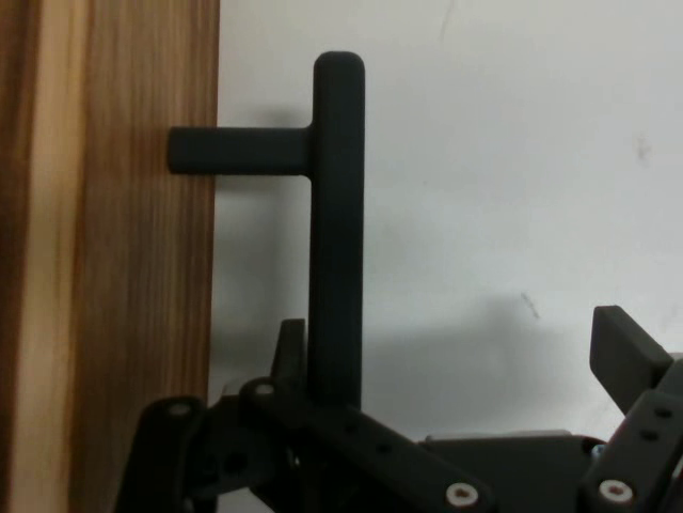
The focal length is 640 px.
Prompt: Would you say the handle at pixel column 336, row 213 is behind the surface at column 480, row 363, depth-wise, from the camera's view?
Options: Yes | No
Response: No

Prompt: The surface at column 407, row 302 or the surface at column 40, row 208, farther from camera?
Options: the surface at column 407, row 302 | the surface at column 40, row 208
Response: the surface at column 407, row 302

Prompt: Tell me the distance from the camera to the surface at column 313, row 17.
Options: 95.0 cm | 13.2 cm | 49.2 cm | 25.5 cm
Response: 25.5 cm

